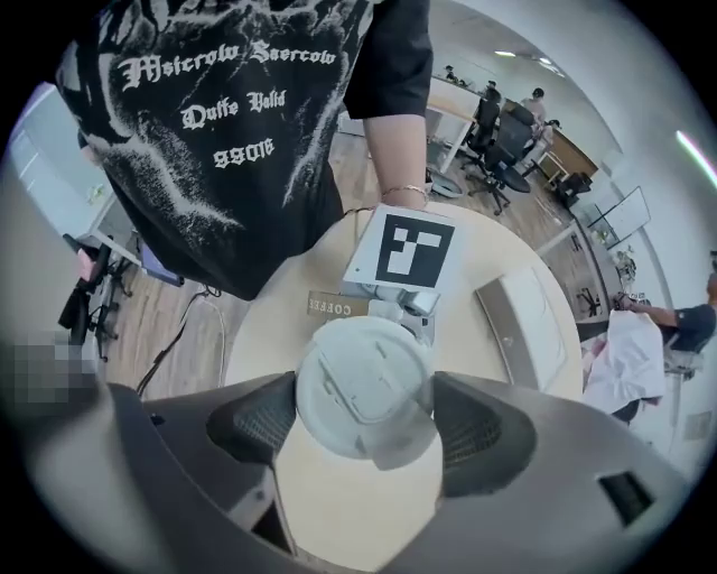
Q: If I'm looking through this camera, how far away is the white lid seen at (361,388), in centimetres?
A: 8 centimetres.
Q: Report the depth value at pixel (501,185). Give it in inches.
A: 57 inches.
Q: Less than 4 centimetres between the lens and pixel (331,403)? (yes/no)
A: No.
